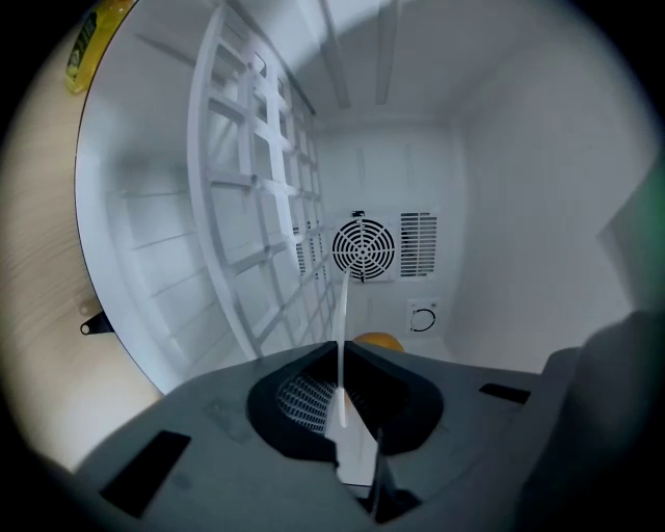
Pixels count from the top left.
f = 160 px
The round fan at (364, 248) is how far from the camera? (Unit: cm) 18.5
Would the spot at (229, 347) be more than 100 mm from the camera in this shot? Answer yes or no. yes
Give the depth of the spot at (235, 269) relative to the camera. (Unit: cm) 5.2
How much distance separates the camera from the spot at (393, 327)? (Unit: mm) 225
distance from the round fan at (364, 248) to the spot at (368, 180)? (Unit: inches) 3.2
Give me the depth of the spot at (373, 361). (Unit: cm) 7.5
